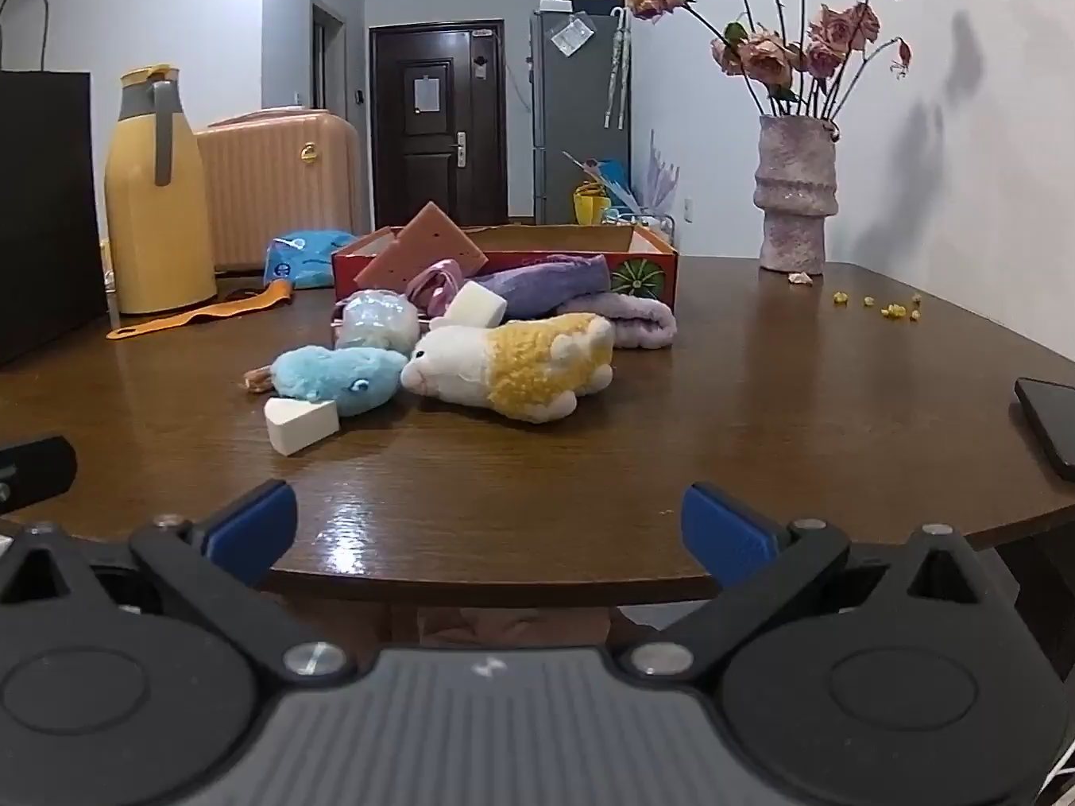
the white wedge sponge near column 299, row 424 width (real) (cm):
2.8
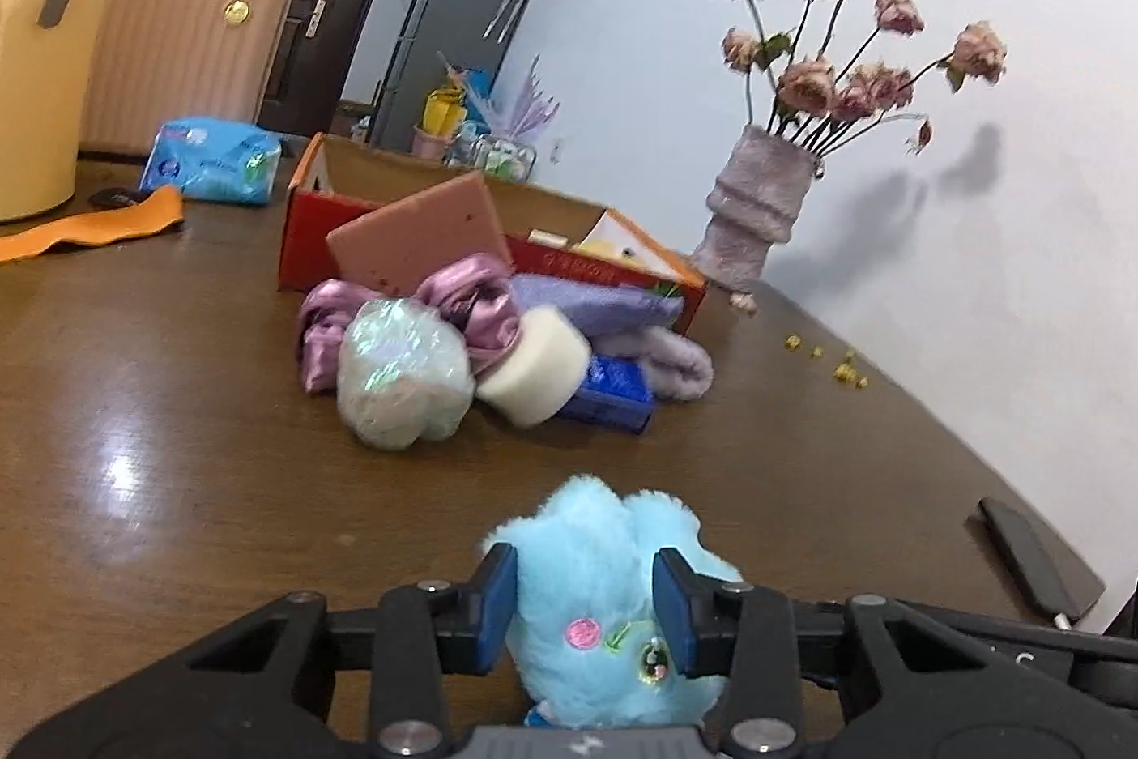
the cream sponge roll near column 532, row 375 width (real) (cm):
3.9
